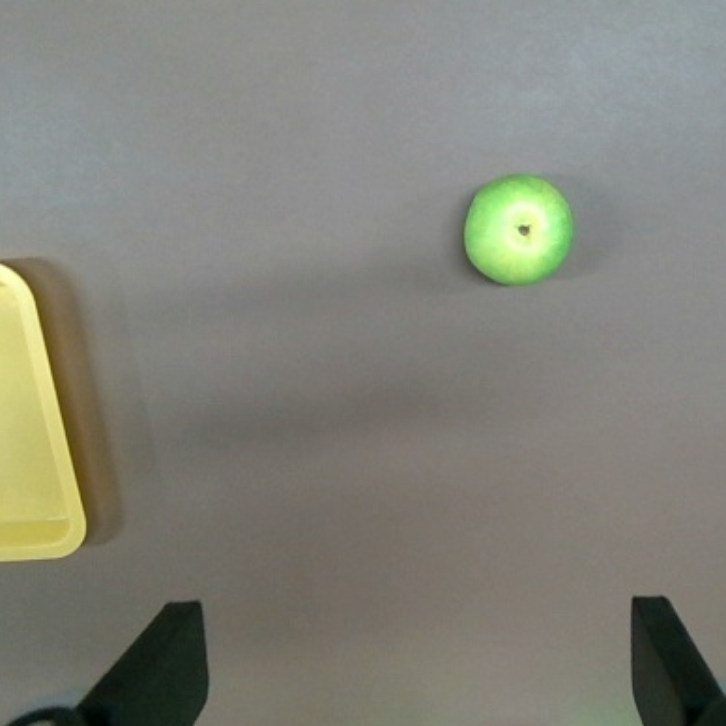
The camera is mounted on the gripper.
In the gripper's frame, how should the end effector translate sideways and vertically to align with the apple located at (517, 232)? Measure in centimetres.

Aligning the claw with the apple located at (517, 232) in the tool frame takes 4.9 cm to the right and 10.0 cm up.

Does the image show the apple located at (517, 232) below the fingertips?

No.

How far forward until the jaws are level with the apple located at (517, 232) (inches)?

The axial distance from the jaws to the apple located at (517, 232) is 13.9 in.

